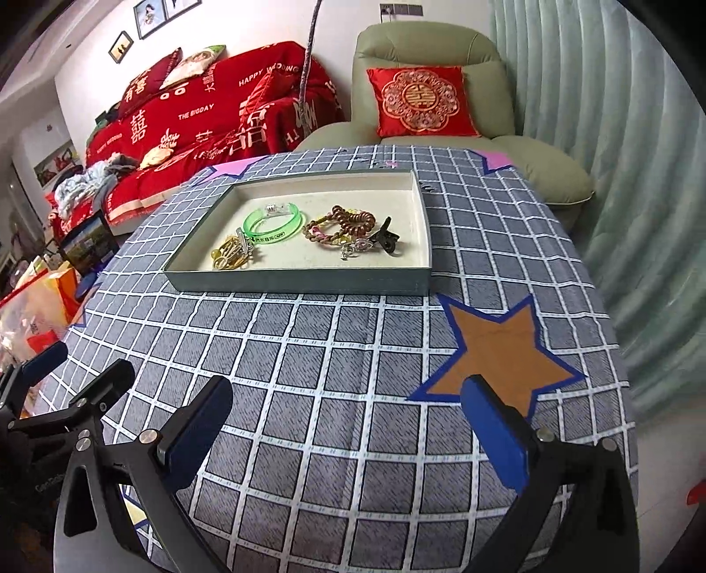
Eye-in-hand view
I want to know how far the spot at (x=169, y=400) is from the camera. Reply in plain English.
About 20.0 cm.

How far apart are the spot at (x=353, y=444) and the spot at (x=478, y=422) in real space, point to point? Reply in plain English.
approx 10.8 cm

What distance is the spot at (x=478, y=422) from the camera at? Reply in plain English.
I'd say 8.6 cm.

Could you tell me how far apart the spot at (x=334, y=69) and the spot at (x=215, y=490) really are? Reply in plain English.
Around 184.9 cm.

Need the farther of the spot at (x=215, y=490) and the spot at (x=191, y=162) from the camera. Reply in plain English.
The more distant is the spot at (x=191, y=162).

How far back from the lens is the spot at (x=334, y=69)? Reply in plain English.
About 118.5 cm.

